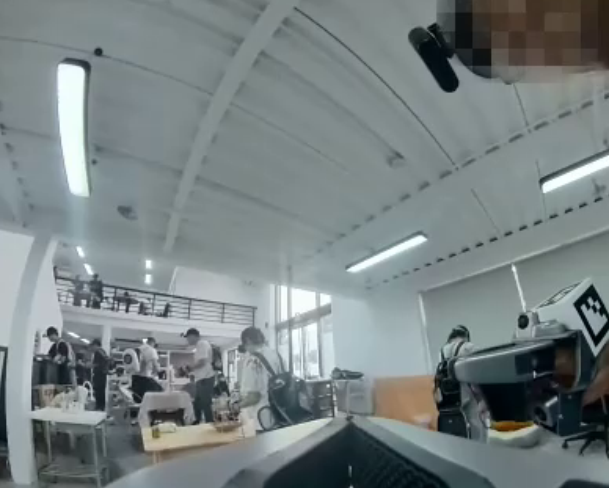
1. What's the spatial distance between the surface at x=413, y=244 and the surface at x=415, y=316 in m? Digits only.
2.06
2. Along the viewing direction, how far away is the surface at x=382, y=306 in m? Digits only.
4.47
3. How far would I have to move to get from the surface at x=157, y=168 to the surface at x=245, y=174 in a straight line in m? Digits only.
0.78
4. I'd like the distance from the camera to the surface at x=245, y=174. In m, please. Digits only.
2.15
5. Which is the far one, the surface at x=250, y=388 or the surface at x=308, y=264?
surface at x=308, y=264
6. does the surface at x=157, y=168 sit further than 1 m away from the lens
Answer yes or no.
yes
